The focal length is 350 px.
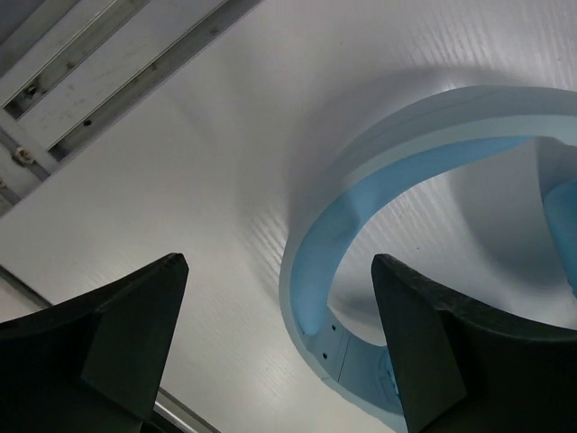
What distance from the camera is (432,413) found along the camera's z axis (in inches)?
3.52

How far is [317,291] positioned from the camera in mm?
184

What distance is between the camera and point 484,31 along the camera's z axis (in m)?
0.157

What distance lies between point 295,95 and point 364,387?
16.5cm

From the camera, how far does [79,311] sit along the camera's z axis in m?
0.085

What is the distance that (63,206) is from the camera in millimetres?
207

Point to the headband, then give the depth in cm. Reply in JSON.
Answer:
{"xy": [433, 135], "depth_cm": 12.2}

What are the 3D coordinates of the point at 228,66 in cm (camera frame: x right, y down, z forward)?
(-3.0, -7.4, 16.7)

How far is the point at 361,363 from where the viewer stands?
0.213 meters

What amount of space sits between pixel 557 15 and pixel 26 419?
0.745 feet

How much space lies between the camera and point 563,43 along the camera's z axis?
0.159 meters

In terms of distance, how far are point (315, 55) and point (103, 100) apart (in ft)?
0.365

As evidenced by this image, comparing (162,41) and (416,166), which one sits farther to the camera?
(162,41)

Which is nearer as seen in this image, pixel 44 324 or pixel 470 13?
pixel 44 324

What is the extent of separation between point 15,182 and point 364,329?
9.49 inches

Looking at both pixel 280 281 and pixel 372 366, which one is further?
pixel 372 366

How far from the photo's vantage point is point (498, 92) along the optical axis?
12.6 cm

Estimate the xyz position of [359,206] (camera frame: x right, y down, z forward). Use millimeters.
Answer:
(30, -7, 156)
